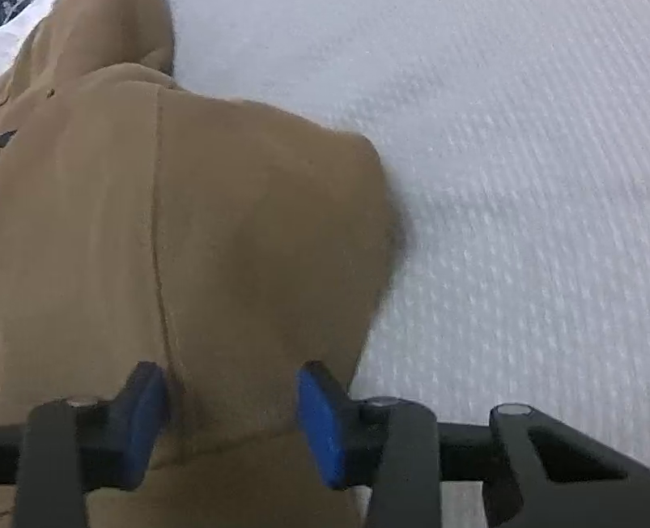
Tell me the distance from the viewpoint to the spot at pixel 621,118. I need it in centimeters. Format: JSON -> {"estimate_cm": 17.2}
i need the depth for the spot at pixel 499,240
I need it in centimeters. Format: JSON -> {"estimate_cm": 18.3}
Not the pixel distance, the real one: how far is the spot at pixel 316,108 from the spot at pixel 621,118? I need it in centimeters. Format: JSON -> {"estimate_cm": 13.3}
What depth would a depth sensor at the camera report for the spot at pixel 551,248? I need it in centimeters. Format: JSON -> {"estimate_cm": 17.2}
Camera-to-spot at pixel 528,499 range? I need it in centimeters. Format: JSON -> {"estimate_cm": 7.0}
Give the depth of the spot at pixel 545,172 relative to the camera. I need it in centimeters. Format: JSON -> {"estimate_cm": 18.2}
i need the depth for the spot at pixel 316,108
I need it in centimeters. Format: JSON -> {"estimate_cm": 25.9}
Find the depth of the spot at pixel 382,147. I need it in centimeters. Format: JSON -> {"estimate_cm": 22.8}
